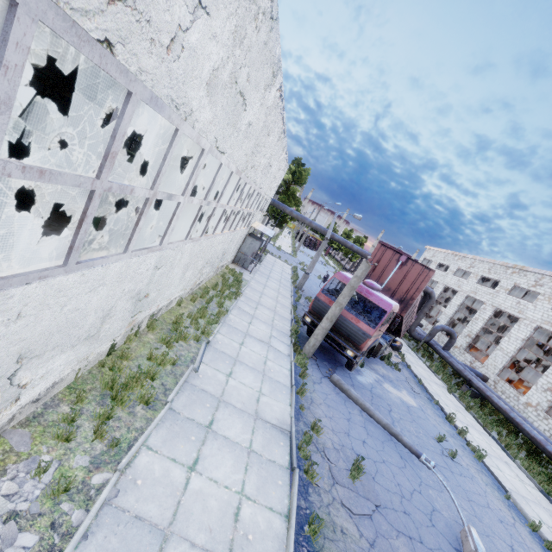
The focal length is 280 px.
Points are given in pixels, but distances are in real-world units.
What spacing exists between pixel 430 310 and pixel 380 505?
115ft

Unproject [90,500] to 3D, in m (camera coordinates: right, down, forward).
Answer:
(-2.59, 3.15, 3.87)

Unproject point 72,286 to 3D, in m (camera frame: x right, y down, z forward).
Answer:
(-2.79, 0.15, 3.79)

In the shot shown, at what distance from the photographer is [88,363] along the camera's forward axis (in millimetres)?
5582

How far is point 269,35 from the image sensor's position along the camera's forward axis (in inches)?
219

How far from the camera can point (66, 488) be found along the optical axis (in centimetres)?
375

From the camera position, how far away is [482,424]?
15164mm

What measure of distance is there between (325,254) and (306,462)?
238ft

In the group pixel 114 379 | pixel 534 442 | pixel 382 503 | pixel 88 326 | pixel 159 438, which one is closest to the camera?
pixel 88 326

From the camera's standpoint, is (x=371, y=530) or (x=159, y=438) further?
(x=371, y=530)

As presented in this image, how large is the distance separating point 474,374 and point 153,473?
79.7ft

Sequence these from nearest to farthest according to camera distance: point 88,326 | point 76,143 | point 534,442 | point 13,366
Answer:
point 13,366, point 88,326, point 76,143, point 534,442

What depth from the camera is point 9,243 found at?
8.06 metres

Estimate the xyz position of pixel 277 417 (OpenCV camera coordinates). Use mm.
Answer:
(34, 3745, 7285)

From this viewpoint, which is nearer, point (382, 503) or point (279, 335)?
point (382, 503)

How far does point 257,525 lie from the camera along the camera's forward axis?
469 cm

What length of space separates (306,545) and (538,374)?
1921 inches

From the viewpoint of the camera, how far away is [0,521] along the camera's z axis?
321 cm

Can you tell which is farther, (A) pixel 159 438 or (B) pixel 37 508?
(A) pixel 159 438

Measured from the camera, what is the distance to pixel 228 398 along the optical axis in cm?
706

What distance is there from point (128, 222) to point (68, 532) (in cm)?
1461

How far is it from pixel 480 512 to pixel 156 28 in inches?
519

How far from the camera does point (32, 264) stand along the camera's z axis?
141 inches
